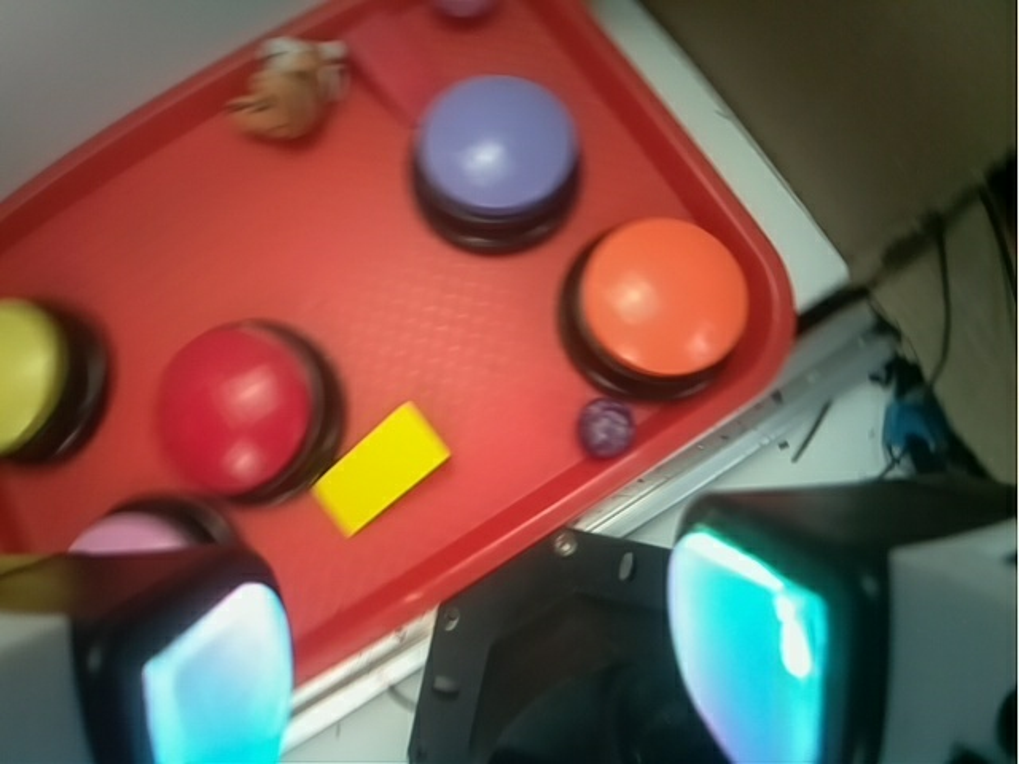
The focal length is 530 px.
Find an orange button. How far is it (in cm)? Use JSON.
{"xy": [663, 287], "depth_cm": 22.4}
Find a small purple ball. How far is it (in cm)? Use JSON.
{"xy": [607, 425], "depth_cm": 23.0}
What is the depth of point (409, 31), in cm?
28.6
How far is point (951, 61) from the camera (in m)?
0.172
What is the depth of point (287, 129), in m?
0.268
